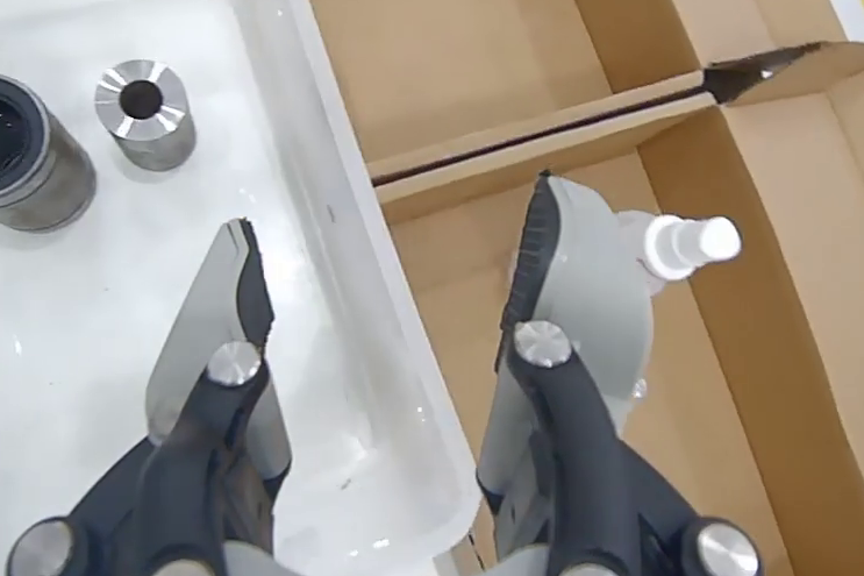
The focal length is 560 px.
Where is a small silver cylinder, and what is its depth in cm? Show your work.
Position in the image: (138, 97)
Edge pixels: (127, 61), (163, 170)
Apparent span = √((163 − 127)² + (170 − 61)²) = 115 px
True span ≈ 5.3 cm
Distance = focal length × true span / apparent span = 560 × 5.3 / 115 = 25.8 cm
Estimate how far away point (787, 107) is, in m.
0.358
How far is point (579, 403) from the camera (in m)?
0.081
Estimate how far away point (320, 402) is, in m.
0.284
